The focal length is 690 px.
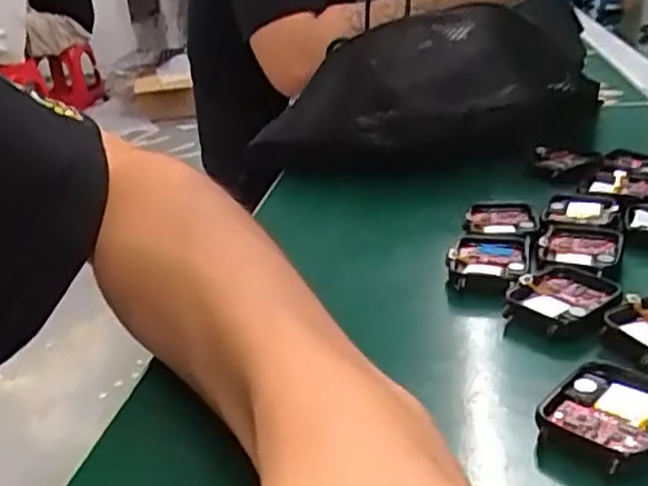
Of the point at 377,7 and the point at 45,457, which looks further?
the point at 45,457

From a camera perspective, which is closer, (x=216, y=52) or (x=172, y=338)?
(x=172, y=338)

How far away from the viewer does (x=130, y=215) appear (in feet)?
0.997

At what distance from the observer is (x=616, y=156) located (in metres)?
0.442

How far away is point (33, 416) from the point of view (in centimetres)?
151.9

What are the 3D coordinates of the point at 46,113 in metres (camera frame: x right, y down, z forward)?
(-0.132, -0.061, 0.328)

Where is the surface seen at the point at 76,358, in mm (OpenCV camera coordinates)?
(-610, 284, 1694)

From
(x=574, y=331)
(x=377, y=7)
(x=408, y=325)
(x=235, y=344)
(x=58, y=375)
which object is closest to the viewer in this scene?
(x=235, y=344)

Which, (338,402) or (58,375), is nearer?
(338,402)

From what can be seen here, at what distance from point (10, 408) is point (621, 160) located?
146.5 cm

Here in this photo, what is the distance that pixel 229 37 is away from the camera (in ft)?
2.966

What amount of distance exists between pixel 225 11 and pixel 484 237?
0.658 m

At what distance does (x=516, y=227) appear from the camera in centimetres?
36.3

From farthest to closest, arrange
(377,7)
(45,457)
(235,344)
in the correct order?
(45,457)
(377,7)
(235,344)

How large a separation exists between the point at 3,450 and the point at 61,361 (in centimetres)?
30.8

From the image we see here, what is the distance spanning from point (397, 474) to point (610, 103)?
520mm

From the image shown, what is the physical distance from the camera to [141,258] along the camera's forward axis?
0.906 ft

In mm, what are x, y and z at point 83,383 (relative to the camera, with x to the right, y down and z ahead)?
(-563, 328, 1614)

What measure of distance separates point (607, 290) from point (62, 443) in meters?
1.405

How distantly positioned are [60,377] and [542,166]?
1.455 metres

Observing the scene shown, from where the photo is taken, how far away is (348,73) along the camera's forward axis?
1.881ft

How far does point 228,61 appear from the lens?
923 mm

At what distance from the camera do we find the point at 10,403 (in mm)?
1541
